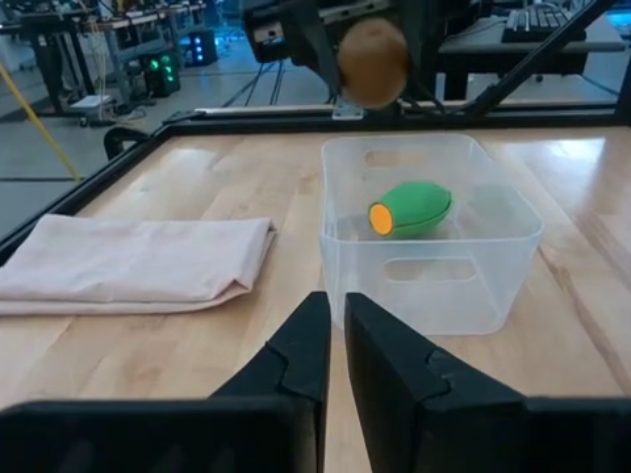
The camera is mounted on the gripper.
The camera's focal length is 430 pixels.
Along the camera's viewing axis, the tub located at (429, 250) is 9.8 inches out.
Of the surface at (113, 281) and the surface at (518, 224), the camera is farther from the surface at (113, 281).
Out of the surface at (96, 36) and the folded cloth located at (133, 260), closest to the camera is the folded cloth located at (133, 260).
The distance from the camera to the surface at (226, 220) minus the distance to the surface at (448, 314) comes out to 6.6 inches.
